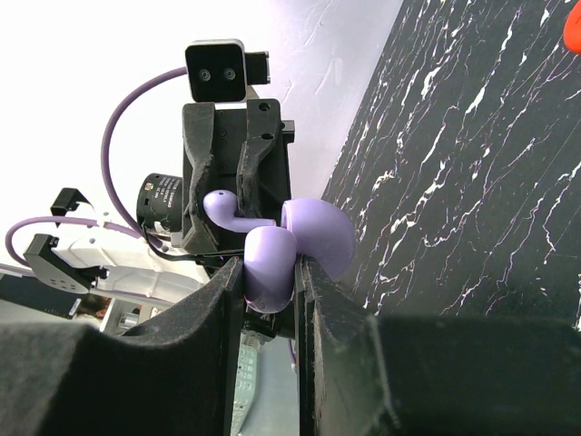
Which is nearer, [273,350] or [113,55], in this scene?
[113,55]

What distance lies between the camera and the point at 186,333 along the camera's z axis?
66 millimetres

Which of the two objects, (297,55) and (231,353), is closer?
(231,353)

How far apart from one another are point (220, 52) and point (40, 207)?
2.455ft

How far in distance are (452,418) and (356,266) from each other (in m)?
0.492

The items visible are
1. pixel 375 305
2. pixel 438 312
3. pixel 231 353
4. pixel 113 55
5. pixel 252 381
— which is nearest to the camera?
pixel 231 353

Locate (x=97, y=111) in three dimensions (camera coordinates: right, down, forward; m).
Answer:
(-0.391, -0.223, 0.716)

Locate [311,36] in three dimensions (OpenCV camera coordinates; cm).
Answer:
(4.0, -35.7, 68.7)

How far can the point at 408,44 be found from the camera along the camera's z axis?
21.96 inches

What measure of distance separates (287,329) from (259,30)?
21.63 inches

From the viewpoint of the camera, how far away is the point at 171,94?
2.337 feet

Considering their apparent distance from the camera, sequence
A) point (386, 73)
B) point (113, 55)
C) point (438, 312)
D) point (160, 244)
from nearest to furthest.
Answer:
point (438, 312)
point (160, 244)
point (386, 73)
point (113, 55)

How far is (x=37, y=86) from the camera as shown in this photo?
68.9 centimetres

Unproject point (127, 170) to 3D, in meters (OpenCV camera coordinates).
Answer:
(-0.353, -0.110, 0.766)

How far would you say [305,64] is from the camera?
27.84 inches

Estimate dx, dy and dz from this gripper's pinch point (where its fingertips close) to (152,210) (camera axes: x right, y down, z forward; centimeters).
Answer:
(-10.9, -2.6, 15.2)

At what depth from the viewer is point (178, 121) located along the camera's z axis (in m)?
0.732

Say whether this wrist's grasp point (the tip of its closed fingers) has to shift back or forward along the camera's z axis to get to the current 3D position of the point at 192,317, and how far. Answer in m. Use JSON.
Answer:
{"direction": "back", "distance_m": 0.069}

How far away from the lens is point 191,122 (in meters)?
0.225

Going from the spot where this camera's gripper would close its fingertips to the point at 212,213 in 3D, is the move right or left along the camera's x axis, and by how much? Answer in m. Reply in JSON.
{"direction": "left", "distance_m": 0.024}

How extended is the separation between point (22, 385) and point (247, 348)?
89.4cm

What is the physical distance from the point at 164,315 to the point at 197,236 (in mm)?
105

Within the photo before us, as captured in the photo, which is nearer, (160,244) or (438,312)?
(438,312)

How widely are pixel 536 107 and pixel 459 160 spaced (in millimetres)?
83

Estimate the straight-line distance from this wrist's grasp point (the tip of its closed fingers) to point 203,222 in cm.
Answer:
4.1

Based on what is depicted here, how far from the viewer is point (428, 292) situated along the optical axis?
1.106ft

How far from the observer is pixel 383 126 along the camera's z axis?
56.2 centimetres
